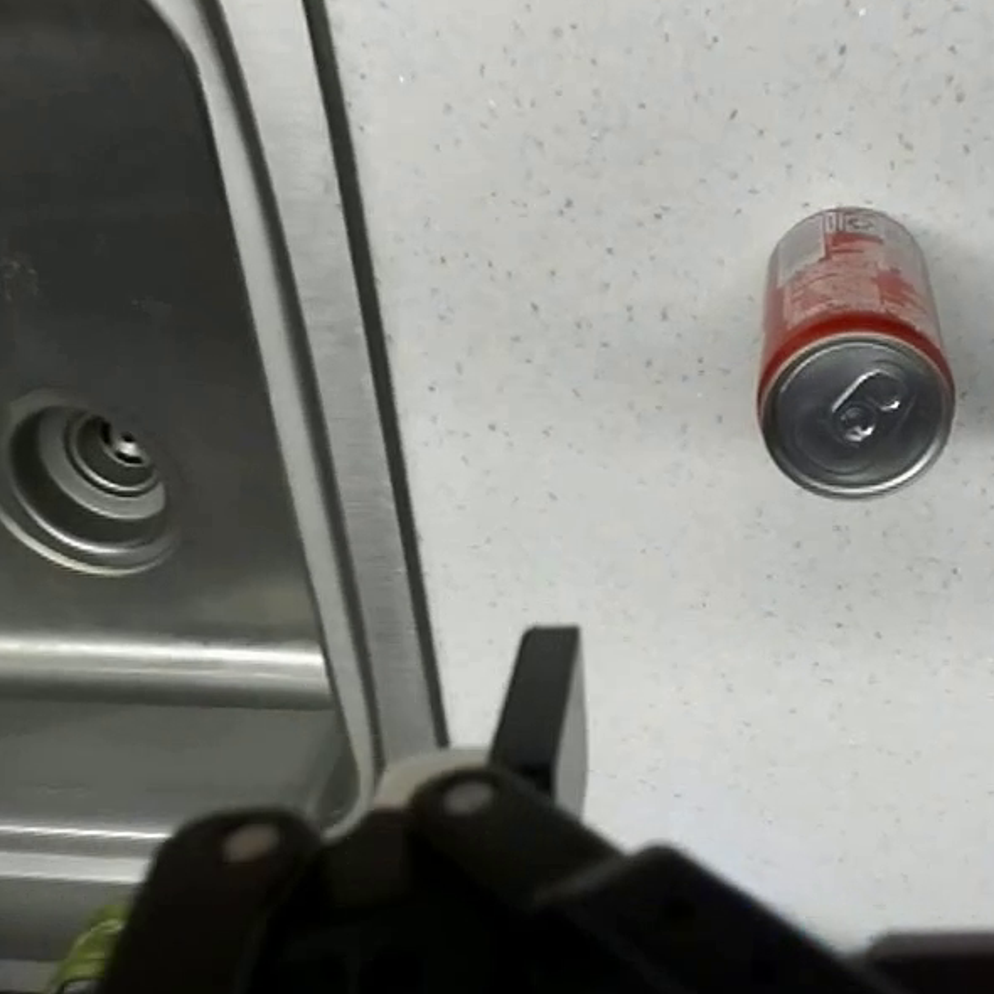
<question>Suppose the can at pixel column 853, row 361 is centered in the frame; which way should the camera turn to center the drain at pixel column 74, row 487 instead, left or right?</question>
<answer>left</answer>
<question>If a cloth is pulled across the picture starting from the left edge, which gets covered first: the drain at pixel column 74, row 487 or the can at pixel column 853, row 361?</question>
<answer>the drain</answer>
